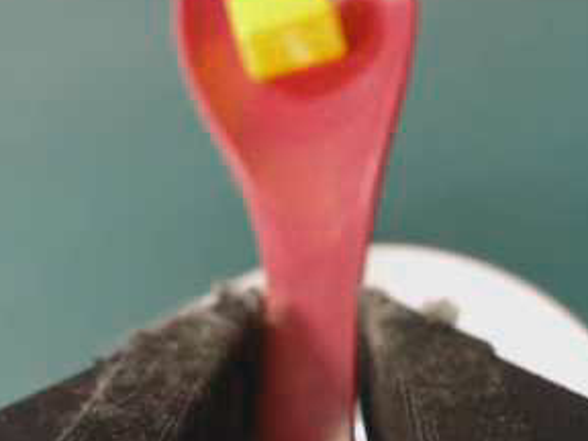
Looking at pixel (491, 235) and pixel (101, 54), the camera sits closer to pixel (491, 235).
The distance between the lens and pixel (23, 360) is 46cm.
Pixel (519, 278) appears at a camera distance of 43cm.
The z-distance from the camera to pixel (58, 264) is 48cm.
